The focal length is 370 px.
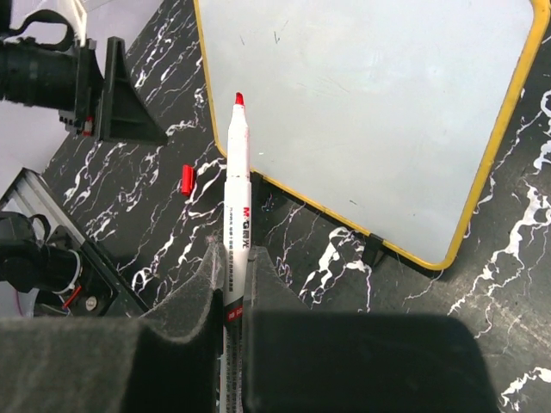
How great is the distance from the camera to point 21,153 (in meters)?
0.697

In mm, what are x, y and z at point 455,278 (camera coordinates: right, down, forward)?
(155, 62, 327)

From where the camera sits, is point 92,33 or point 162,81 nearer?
point 162,81

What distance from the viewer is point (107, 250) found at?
53.4cm

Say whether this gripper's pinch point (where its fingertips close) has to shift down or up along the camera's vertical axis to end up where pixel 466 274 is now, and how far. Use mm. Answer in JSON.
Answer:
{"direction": "down", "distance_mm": 40}

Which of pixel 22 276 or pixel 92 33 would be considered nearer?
pixel 22 276

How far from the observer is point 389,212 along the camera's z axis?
0.319 metres

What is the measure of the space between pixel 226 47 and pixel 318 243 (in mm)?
218

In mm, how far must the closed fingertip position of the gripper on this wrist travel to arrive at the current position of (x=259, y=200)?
299

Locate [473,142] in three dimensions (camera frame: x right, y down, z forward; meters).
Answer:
(0.125, -0.041, 0.241)

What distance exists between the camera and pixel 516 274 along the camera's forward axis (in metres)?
0.310

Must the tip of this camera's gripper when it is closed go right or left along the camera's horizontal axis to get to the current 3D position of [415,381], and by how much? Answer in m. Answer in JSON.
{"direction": "right", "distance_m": 0.026}

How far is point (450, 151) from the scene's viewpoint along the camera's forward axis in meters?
0.255

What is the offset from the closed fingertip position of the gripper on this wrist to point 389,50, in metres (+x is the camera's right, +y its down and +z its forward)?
(0.090, -0.123, 0.103)

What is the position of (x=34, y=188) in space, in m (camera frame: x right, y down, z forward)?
(-0.455, -0.033, 0.682)

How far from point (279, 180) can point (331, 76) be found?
0.142 m

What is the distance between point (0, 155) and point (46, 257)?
336 mm

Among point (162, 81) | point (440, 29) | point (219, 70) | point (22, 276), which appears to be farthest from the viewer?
point (162, 81)

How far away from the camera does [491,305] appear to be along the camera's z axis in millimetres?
309

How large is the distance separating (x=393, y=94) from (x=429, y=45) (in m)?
0.040

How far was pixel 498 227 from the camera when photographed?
1.073 ft

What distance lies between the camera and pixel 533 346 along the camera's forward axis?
0.288 m

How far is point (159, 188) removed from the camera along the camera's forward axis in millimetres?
529

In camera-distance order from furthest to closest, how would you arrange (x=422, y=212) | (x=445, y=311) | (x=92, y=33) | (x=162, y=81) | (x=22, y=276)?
(x=92, y=33)
(x=162, y=81)
(x=22, y=276)
(x=445, y=311)
(x=422, y=212)

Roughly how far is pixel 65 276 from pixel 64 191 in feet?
0.651

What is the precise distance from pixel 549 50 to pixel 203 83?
42.5 cm

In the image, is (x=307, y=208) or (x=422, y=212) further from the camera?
(x=307, y=208)
